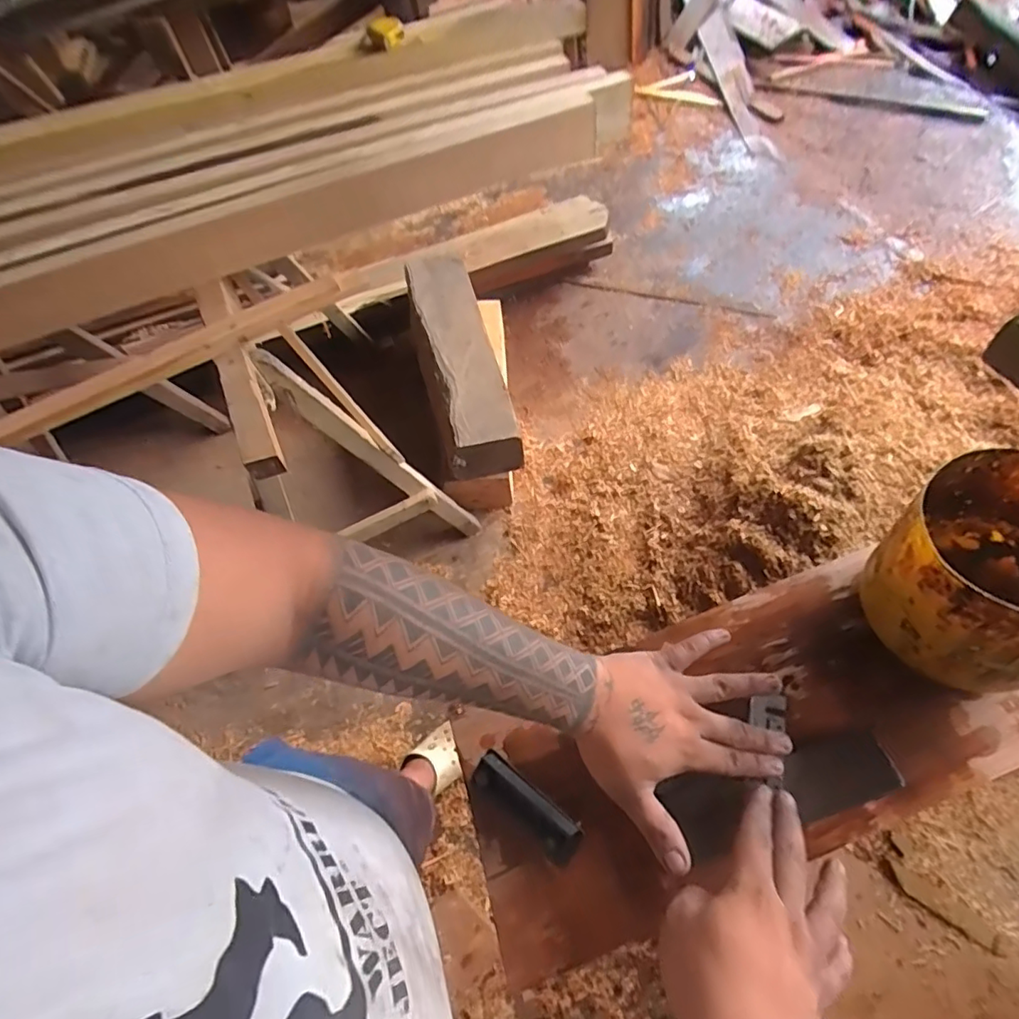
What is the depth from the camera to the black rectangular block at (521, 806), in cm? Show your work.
Edge pixels: (480, 757), (575, 852)
True size parallel to the image plane ≈ 11.7 cm
Size in pixels = √((575 − 480)² + (852 − 757)²) = 134 px
Focal length ≈ 560 px
Distance from the camera = focal length × true size / size in pixels = 560 × 11.7 / 134 = 48.9 cm
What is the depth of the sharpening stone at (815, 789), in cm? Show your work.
Edge pixels: (677, 824), (881, 747)
True size parallel to the image plane ≈ 18.8 cm
Size in pixels = √((881 − 677)² + (824 − 747)²) = 218 px
Distance from the camera = focal length × true size / size in pixels = 560 × 18.8 / 218 = 48.3 cm
